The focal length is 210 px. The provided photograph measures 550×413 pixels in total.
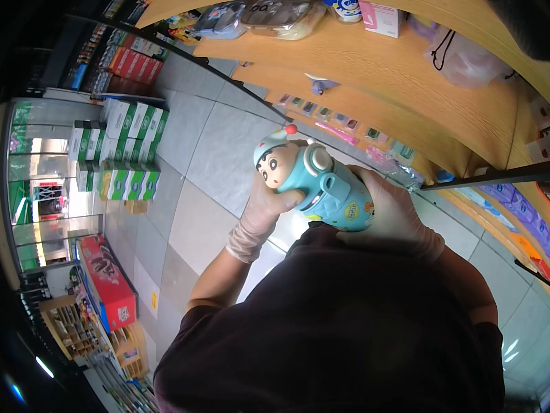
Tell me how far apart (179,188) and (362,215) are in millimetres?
1981

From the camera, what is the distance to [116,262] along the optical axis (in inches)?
106.63

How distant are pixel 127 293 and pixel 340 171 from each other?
3.48 m

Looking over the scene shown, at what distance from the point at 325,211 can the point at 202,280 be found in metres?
0.24

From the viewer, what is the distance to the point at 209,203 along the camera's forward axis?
71.44 inches

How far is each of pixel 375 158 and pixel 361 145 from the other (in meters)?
0.12

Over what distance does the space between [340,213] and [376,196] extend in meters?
0.05

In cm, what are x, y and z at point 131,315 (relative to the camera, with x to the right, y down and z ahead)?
(-235.2, 171.2, 248.8)

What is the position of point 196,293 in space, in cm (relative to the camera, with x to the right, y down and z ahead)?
(-14.3, 15.6, 34.0)

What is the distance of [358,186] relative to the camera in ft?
0.83

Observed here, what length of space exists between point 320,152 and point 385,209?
11.2 centimetres

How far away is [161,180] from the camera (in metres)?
2.02

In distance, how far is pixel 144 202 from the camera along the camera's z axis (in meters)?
2.11

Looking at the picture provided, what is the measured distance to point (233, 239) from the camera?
31.1 cm

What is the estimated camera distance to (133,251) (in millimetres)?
2421

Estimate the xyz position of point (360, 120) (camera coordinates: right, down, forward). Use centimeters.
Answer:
(28.7, -29.6, 63.5)

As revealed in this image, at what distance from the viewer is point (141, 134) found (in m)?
1.82

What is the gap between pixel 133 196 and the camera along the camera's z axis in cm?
189.3
